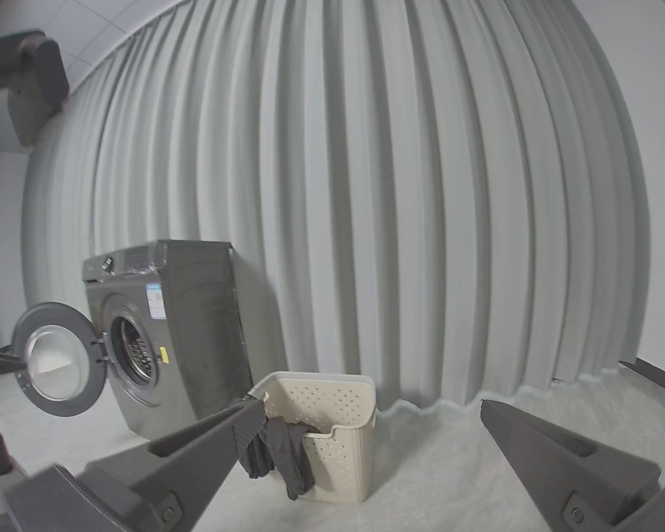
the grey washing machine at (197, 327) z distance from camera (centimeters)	76
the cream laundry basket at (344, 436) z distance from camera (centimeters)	47
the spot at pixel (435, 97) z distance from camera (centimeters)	83
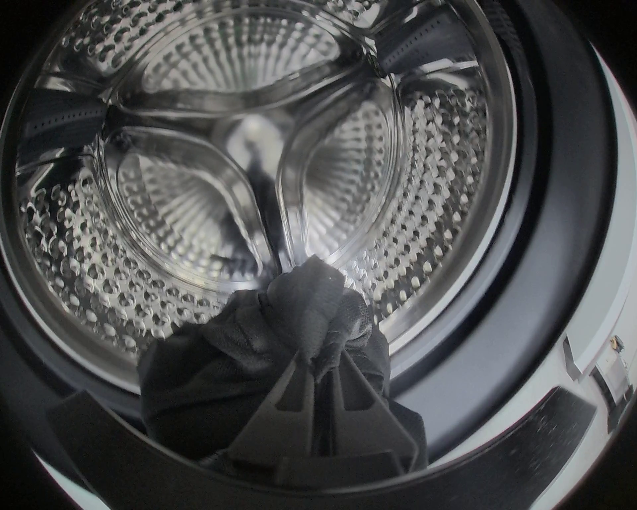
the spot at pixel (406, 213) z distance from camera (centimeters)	26
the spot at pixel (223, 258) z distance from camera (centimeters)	27
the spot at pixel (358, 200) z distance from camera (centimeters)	32
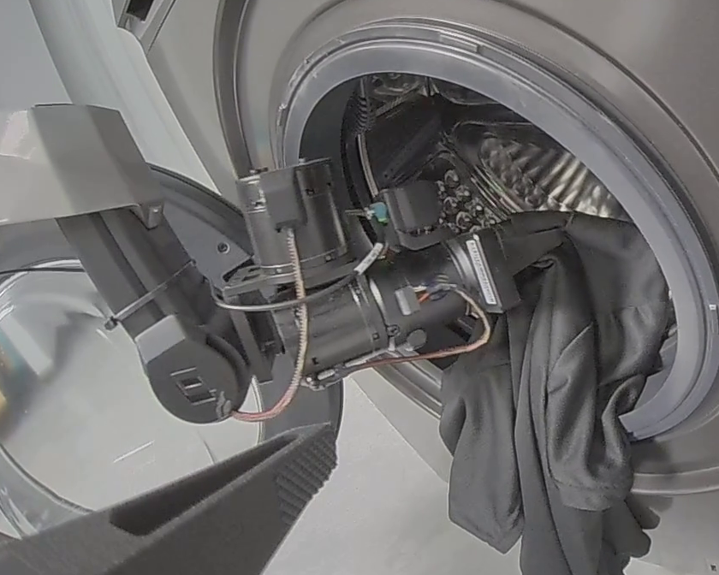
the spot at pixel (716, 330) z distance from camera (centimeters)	16
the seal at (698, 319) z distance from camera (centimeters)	16
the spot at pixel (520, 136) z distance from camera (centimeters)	52
